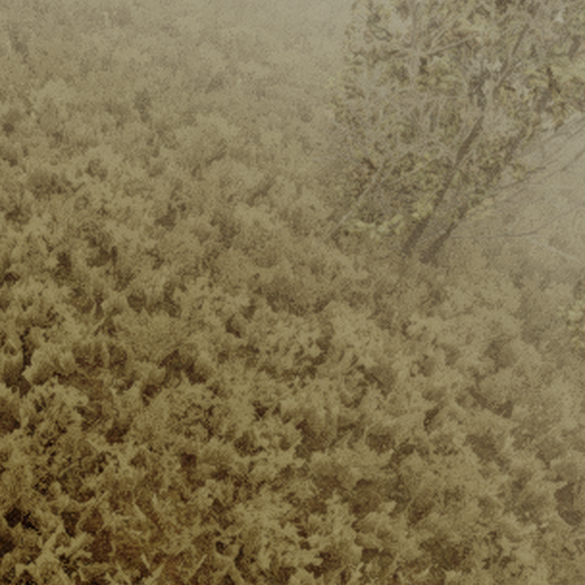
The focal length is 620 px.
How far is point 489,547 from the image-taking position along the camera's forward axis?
6.06 m

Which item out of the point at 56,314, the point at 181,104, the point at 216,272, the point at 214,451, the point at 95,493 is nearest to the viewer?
the point at 95,493

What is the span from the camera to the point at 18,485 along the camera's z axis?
4421 mm

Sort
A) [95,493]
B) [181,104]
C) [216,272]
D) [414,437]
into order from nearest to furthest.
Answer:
[95,493], [414,437], [216,272], [181,104]

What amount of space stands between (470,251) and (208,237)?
3673 mm

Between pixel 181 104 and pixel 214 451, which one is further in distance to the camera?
pixel 181 104

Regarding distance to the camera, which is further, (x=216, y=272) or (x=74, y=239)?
(x=216, y=272)

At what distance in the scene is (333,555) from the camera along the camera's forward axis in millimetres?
5416

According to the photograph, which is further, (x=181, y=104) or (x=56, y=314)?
(x=181, y=104)

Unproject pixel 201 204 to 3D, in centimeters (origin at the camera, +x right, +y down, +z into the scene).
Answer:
(-118, -110, 757)

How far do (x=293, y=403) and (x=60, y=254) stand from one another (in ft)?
9.88

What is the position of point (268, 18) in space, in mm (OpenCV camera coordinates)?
(-568, -5597, 12555)

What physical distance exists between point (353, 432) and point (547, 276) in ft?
14.4

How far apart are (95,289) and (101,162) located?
6.57 feet

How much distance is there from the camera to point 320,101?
1065cm

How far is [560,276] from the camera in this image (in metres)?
9.22

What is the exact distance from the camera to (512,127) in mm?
7586

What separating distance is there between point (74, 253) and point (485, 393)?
4.77m

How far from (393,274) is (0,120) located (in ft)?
17.8

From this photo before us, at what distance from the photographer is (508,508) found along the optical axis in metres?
6.44

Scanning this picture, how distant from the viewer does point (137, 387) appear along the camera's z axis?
553 cm

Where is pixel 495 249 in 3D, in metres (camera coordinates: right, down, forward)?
(2.73, -0.62, 9.36)

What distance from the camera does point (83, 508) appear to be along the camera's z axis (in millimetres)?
4823
